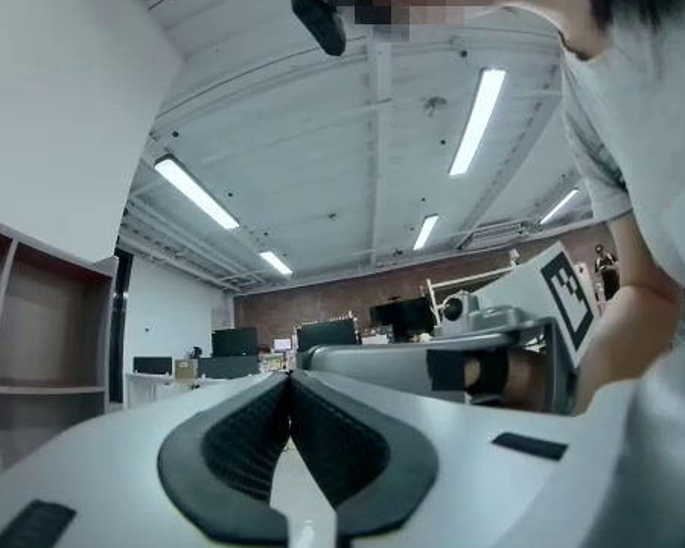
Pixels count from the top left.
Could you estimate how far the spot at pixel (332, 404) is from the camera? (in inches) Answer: 3 in
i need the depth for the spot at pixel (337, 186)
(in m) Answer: 2.80 m
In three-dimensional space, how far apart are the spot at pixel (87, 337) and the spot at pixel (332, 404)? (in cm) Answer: 69 cm
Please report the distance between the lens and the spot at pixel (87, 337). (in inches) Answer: 14 in
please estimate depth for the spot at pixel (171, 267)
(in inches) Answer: 139 in
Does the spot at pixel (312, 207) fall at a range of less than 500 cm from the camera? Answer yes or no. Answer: yes
